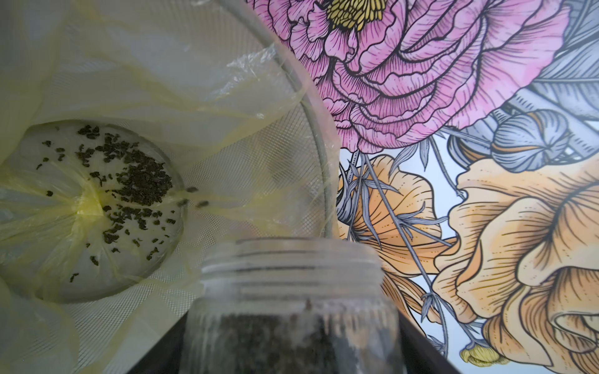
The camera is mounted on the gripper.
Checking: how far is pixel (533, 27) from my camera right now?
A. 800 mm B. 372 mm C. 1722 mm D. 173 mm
D
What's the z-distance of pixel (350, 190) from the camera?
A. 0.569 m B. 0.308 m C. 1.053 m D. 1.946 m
B
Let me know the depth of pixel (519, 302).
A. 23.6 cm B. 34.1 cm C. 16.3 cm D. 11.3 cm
A
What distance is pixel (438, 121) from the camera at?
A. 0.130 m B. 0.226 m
B
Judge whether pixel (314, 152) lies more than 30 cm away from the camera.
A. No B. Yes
A
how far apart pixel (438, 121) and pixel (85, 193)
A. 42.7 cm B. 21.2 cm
A
